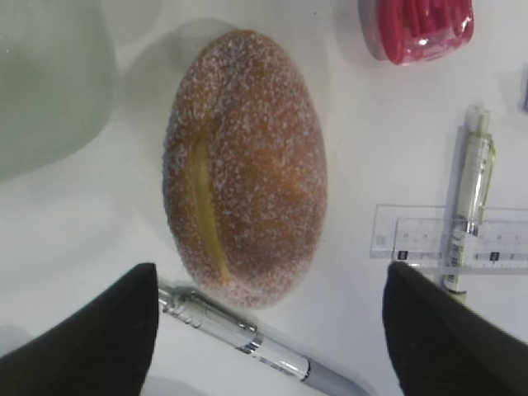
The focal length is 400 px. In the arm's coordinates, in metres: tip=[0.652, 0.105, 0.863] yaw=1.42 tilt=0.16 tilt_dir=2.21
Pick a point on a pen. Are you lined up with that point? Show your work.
Pen: at (186, 304)
Spot straight below the gripper: (264, 263)
Offset right in the picture ≈ -0.033 m
Offset up in the picture ≈ -0.045 m
Picture right, in the arm's axes = (cos(yaw), sin(yaw)) = (cos(1.42), sin(1.42)) = (0.150, 0.989)
Picture up, in the arm's axes = (-sin(yaw), cos(yaw)) = (-0.989, 0.150)
Move = offset right × picture right + offset up × picture up = -0.033 × (0.150, 0.989) + (-0.045) × (-0.989, 0.150) = (0.040, -0.039) m
Target = tip + move = (0.652, 0.105) + (0.040, -0.039) = (0.692, 0.066) m
Distance to move = √(0.040² + (-0.039)²) = 0.056 m
Lined up (within 0.02 m)? 0.056 ≥ 0.02, so no
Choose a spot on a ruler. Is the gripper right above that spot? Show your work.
Ruler: at (411, 234)
Spot straight below the gripper: (264, 263)
Offset right in the picture ≈ 0.081 m
Offset up in the picture ≈ -0.016 m, after correcting for the viewing angle (in raw pixels, the point is above the landing spot)
Picture right, in the arm's axes = (cos(yaw), sin(yaw)) = (cos(1.42), sin(1.42)) = (0.150, 0.989)
Picture up, in the arm's axes = (-sin(yaw), cos(yaw)) = (-0.989, 0.150)
Move = offset right × picture right + offset up × picture up = 0.081 × (0.150, 0.989) + (-0.016) × (-0.989, 0.150) = (0.028, 0.078) m
Target = tip + move = (0.652, 0.105) + (0.028, 0.078) = (0.680, 0.183) m
Distance to move = √(0.028² + 0.078²) = 0.083 m
Lined up (within 0.02 m)? 0.083 ≥ 0.02, so no
